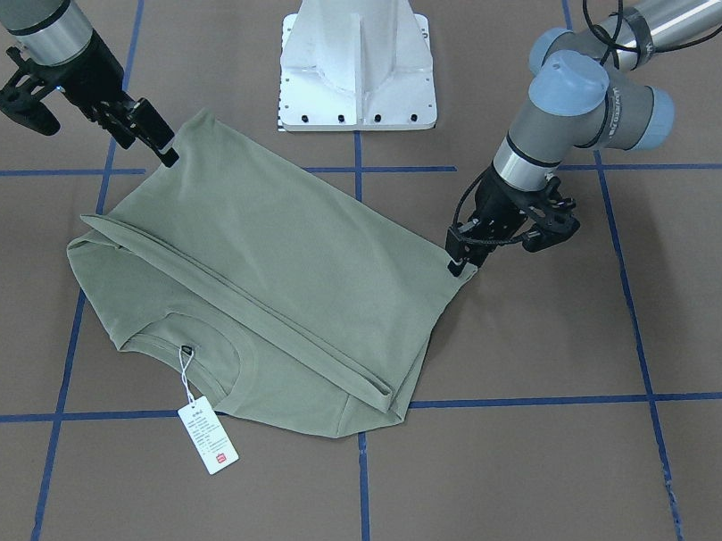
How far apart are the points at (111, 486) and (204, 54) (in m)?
0.750
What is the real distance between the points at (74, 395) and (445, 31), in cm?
87.6
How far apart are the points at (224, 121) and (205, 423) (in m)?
0.516
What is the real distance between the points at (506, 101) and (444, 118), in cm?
11.9
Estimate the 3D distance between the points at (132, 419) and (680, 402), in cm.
74.3
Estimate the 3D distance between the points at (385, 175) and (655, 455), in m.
0.583
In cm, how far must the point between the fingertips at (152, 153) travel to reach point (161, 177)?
12.2
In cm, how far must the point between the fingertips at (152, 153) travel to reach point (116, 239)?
14.4
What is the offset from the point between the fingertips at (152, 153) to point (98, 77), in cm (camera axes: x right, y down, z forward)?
-0.4, -4.8, -13.9
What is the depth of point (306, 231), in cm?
93.4
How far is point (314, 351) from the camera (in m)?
0.848
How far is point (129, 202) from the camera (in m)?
0.932
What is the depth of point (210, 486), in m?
0.783
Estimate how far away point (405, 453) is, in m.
0.809
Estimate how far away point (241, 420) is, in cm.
81.7
